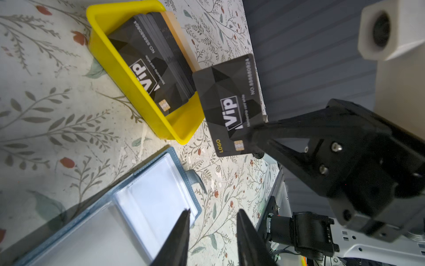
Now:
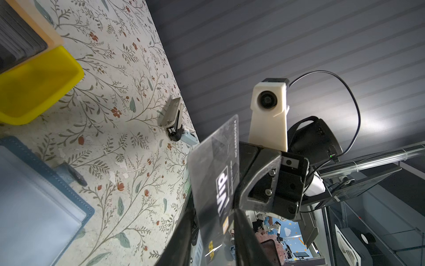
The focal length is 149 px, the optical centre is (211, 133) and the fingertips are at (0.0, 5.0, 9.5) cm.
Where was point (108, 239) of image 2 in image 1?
[205, 236]
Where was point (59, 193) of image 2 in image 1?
[187, 191]
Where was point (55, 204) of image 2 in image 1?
[184, 199]
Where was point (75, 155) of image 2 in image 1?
[195, 163]
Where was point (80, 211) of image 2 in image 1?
[194, 208]
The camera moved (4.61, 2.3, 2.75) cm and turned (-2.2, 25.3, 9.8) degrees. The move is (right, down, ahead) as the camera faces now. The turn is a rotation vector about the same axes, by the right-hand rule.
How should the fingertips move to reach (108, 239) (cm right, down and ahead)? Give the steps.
In image 1: (205, 236)
Lens distortion: small
With the camera's turn undone = (205, 236) rotated by (2.2, -25.3, -9.8) degrees = (154, 242)
Parallax in x = 154 - 108 = 46 px
Pixels from centre = 154 - 211 = -57 px
Depth = (focal length · move right - pixels from centre · move ahead) / parallax = (149 · 4.61 - (-57) · 2.75) / 46 = (686.89 - (-156.75)) / 46 = 843.64 / 46 = 18.3 cm
Right of the camera ≈ -12.7 cm
Down from the camera ≈ 12.2 cm
From the fingertips = (right, down, depth) - fingertips = (-12.7, 12.2, 18.3) - (0.0, 5.0, 9.5) = (-12.7, 7.2, 8.8) cm
Would the fingertips close on that exact spot? no
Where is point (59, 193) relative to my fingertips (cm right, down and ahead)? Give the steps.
In image 1: (187, 191)
Lens distortion: small
With the camera's turn undone = (187, 191) rotated by (2.2, -25.3, -9.8) degrees = (123, 204)
Parallax in x = 123 - 59 = 64 px
Pixels from centre = 123 - 211 = -88 px
Depth = (focal length · move right - pixels from centre · move ahead) / parallax = (149 · 4.61 - (-88) · 2.75) / 64 = (686.89 - (-242)) / 64 = 928.89 / 64 = 14.5 cm
Right of the camera ≈ -14.9 cm
Down from the camera ≈ 5.5 cm
From the fingertips = (right, down, depth) - fingertips = (-14.9, 5.5, 14.5) - (0.0, 5.0, 9.5) = (-14.9, 0.5, 5.0) cm
Would the fingertips close on that exact spot? no
